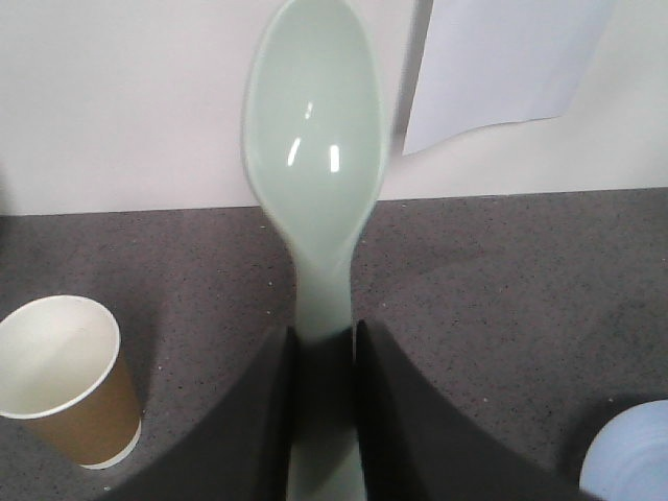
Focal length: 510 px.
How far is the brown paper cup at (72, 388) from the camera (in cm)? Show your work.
True size ≈ 12.2 cm
Edges: (72, 295), (72, 459)
Size in the image = 459 - 295 = 164 px
Distance from the camera = focal length × true size / size in the image = 510 × 12.2 / 164 = 37.9 cm
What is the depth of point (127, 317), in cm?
50.7
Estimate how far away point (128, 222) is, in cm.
59.6
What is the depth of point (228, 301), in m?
0.522
